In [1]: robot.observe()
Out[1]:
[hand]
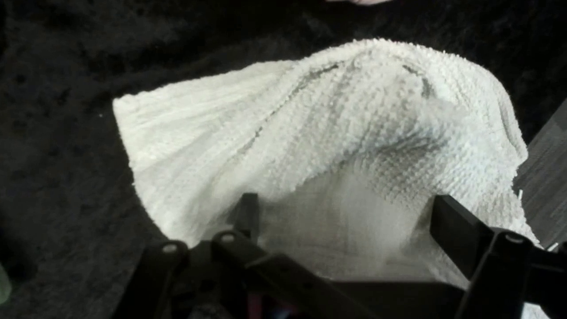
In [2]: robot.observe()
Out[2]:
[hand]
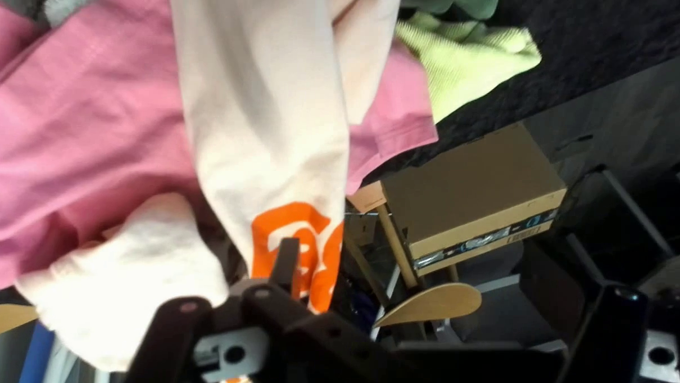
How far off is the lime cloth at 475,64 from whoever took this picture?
11.9 inches
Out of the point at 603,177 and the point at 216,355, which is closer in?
the point at 216,355
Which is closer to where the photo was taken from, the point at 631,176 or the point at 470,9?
the point at 470,9
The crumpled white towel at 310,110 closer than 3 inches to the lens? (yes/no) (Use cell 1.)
no
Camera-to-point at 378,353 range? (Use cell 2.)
3.3 inches
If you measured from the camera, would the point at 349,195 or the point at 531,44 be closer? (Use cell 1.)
the point at 349,195
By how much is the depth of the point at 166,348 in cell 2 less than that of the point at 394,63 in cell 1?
2.5 inches
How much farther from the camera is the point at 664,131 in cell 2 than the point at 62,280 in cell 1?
94.5 inches
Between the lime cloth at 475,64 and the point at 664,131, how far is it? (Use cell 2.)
117.2 inches
